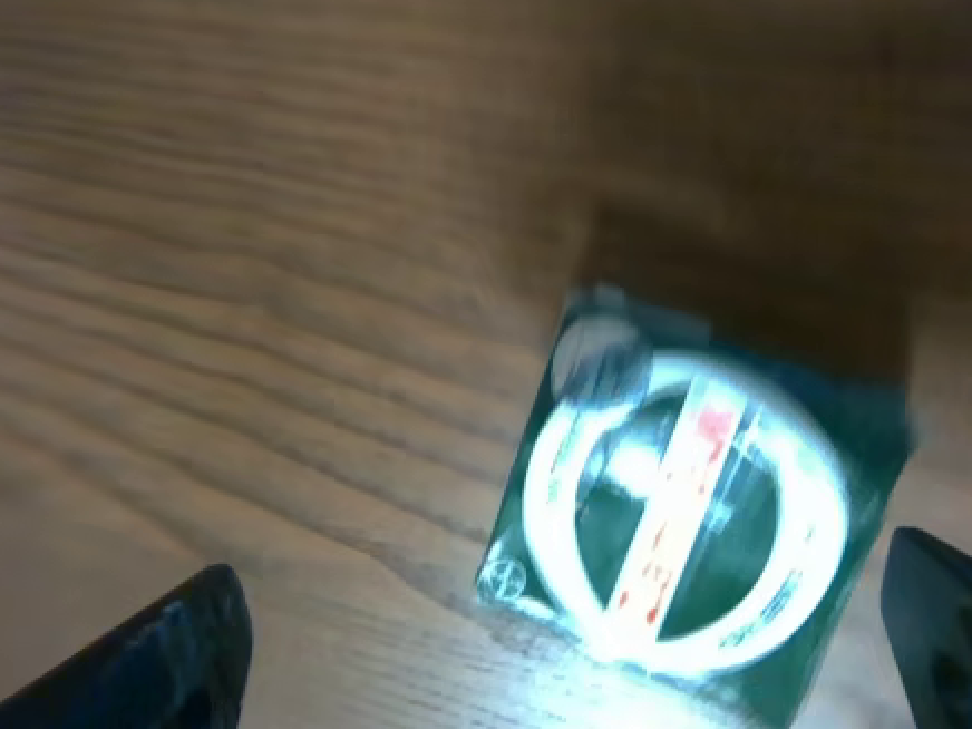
The depth of the green packet is 12.0 cm.
In the left-right direction, the green packet is displaced from the claw by 2.8 cm to the right.
